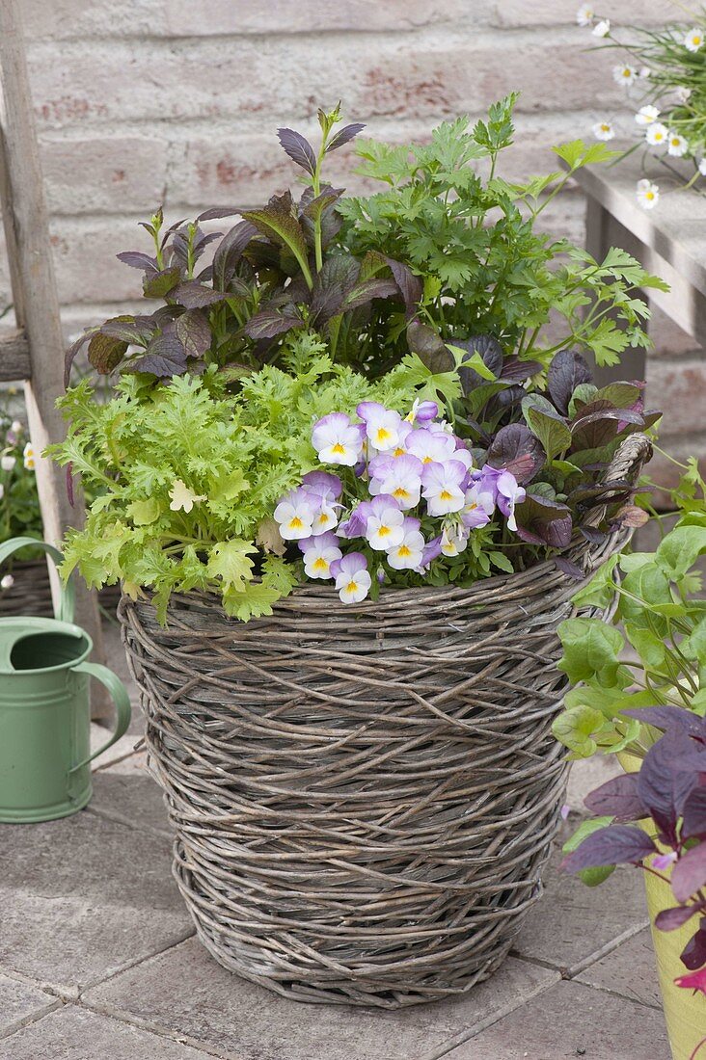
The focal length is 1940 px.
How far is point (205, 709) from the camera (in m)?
1.33
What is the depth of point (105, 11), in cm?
204.7
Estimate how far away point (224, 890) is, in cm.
140.2
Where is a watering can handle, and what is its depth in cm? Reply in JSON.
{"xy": [117, 700], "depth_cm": 166.9}
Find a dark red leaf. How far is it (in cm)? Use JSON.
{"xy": [610, 848], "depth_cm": 106.7}
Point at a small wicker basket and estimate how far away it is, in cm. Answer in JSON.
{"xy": [360, 776], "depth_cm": 130.4}
